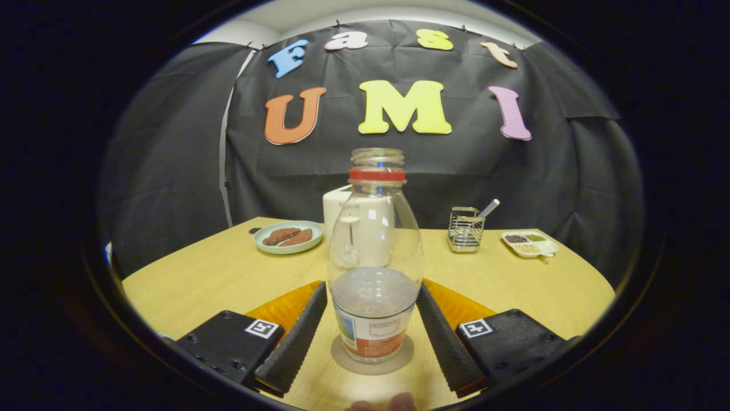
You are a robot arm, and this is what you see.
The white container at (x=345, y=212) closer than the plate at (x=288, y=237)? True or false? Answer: True.
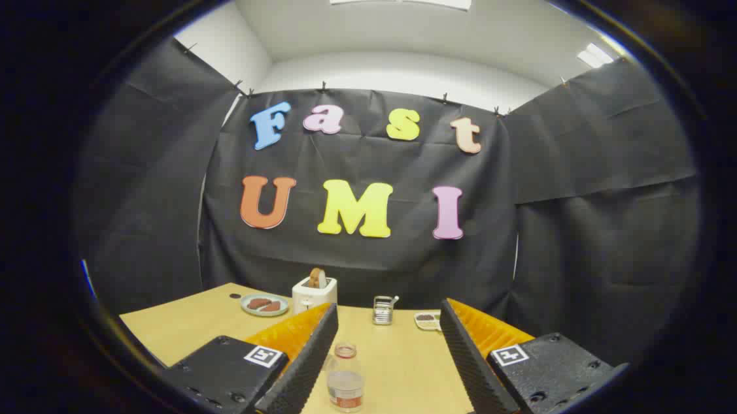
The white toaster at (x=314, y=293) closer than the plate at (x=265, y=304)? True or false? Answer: True.
